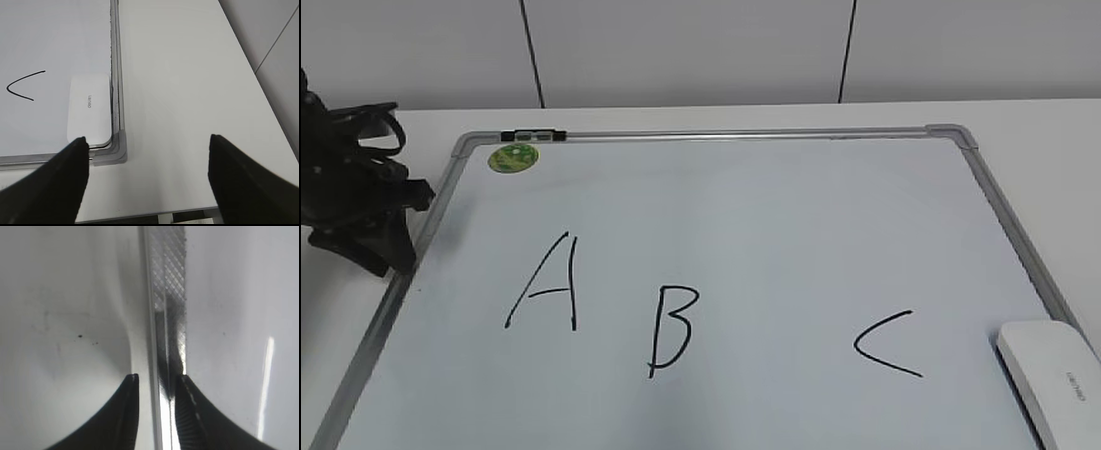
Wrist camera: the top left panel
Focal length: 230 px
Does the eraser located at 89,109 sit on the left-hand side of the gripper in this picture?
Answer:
Yes.
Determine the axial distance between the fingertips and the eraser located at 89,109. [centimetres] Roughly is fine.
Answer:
~20 centimetres.
